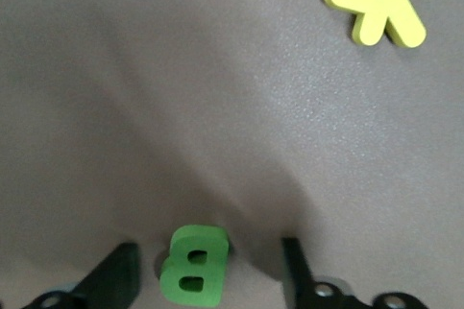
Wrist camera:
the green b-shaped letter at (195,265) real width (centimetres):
2.3
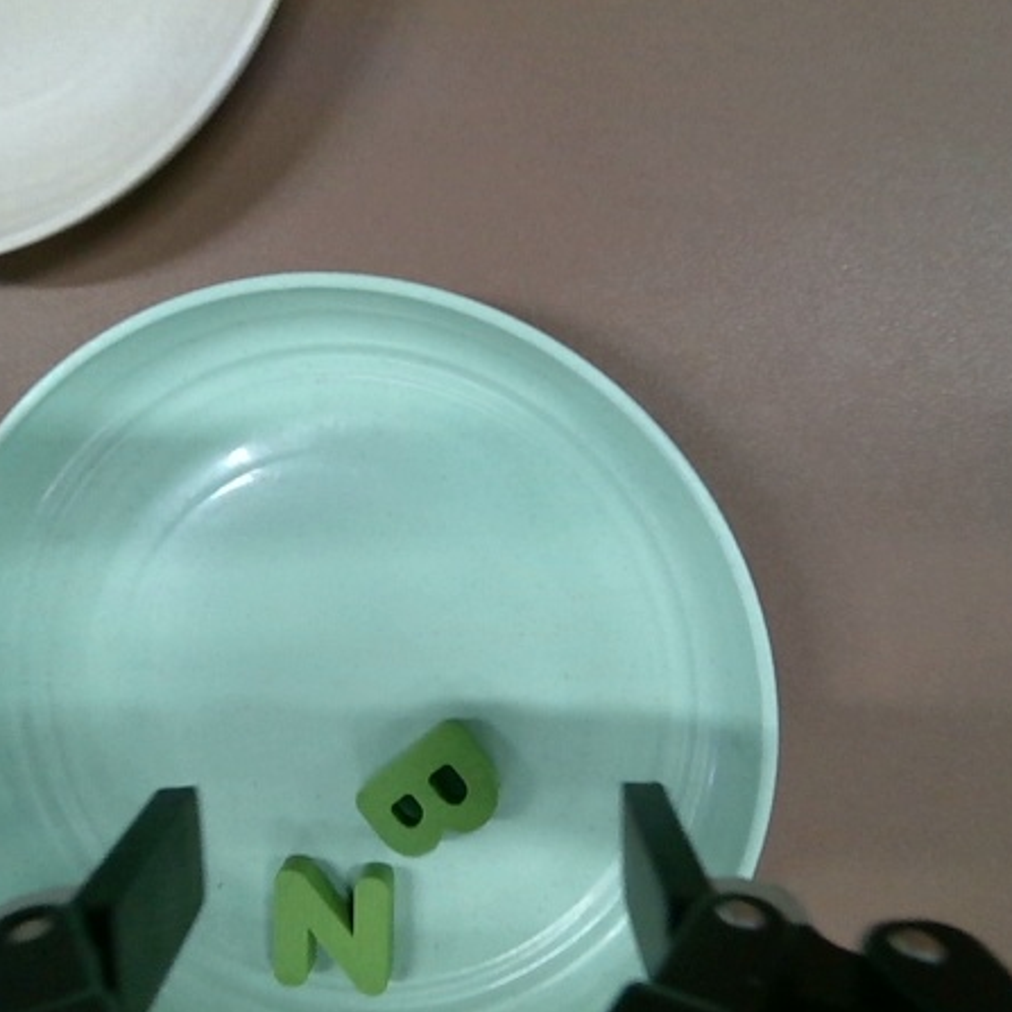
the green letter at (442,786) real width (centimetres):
2.3
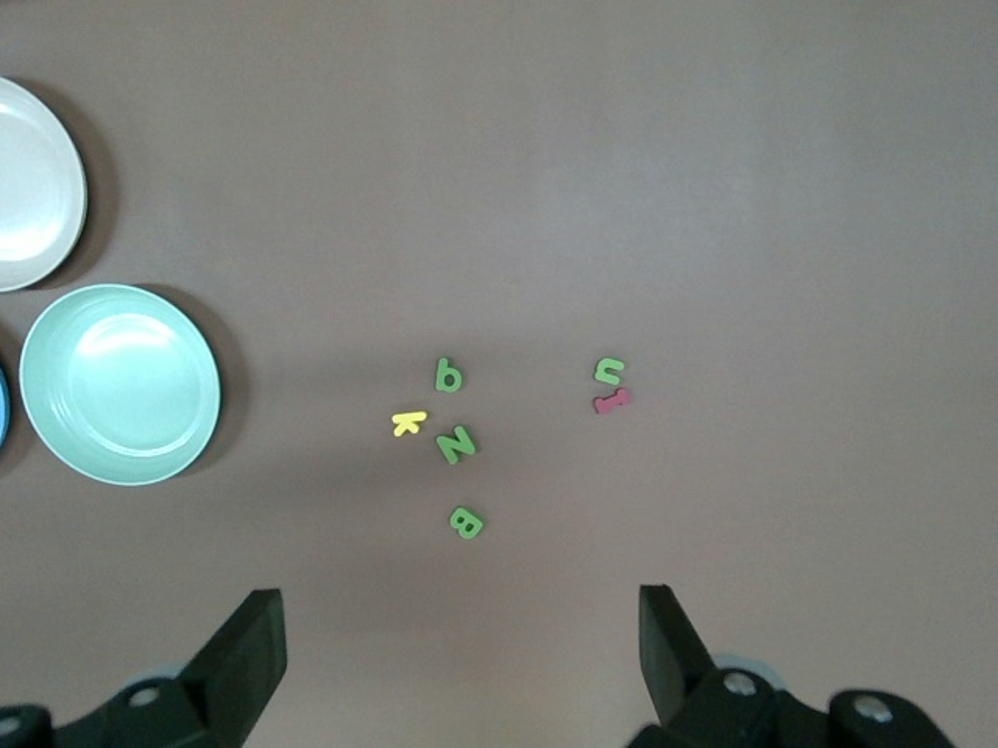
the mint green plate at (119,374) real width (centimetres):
19.4
